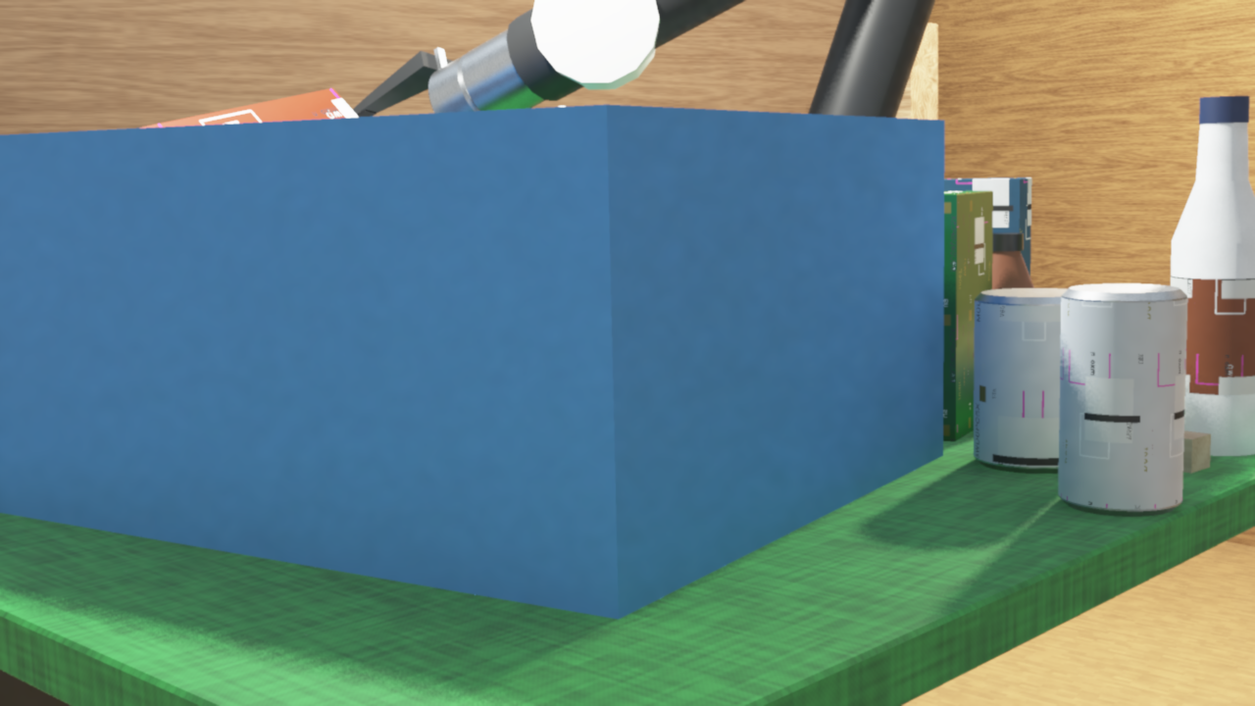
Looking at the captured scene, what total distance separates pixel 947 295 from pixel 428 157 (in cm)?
46.7

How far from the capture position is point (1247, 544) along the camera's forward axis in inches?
167.07

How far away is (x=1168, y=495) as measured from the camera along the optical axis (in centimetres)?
79.0

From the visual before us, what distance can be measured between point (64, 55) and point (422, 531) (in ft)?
9.829

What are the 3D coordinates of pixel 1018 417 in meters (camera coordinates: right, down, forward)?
(0.241, 0.040, 0.900)

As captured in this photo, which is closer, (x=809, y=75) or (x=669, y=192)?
(x=669, y=192)

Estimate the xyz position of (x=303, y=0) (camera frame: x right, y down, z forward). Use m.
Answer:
(-0.815, -0.887, 3.666)

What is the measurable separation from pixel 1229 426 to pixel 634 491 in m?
0.492

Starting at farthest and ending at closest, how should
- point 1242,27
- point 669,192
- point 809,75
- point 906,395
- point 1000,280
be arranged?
point 809,75 → point 1242,27 → point 1000,280 → point 906,395 → point 669,192

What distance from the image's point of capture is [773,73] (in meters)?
4.648

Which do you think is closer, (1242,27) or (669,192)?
(669,192)

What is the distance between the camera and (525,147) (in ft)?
2.061

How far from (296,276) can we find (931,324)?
424 mm

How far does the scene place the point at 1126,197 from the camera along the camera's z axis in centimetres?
445.5

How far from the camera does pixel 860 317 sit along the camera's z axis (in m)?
0.839

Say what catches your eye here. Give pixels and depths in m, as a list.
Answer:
- can [1017, 379]: 0.898 m

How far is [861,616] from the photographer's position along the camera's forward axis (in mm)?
628

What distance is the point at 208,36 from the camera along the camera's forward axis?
3.527 meters
